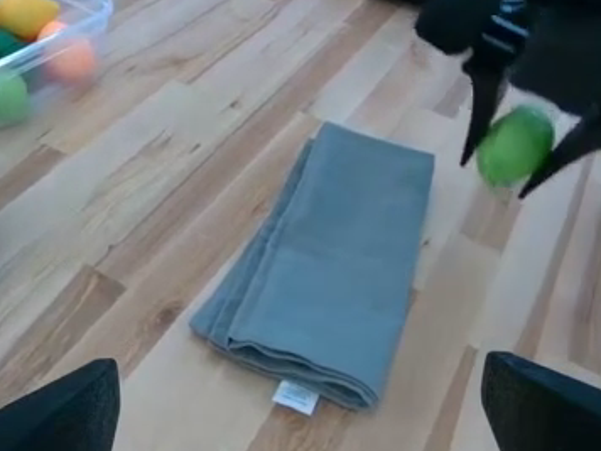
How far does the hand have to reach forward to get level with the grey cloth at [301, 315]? 23.2 centimeters.
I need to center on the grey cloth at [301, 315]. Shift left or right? Right.
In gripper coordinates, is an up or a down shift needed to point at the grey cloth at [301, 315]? Down.
